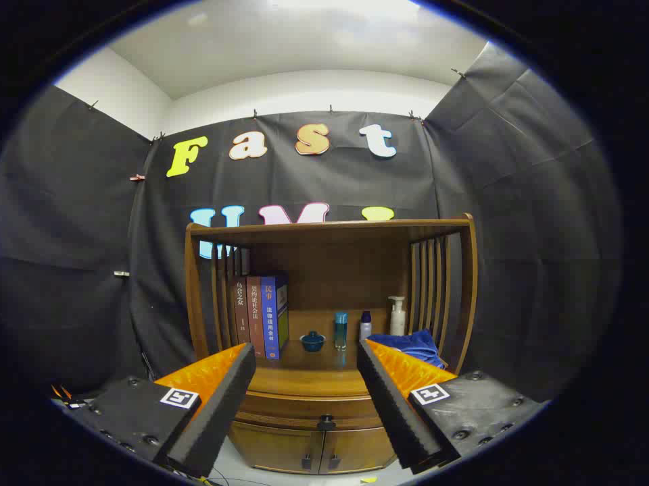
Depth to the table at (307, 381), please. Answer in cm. Approximately 41.2cm.
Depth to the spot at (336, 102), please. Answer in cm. Approximately 134.1cm.
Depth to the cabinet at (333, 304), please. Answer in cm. Approximately 69.6cm.
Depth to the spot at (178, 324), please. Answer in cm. Approximately 109.0cm.
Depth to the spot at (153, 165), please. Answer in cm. Approximately 127.6cm.
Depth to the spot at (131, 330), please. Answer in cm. Approximately 97.3cm.
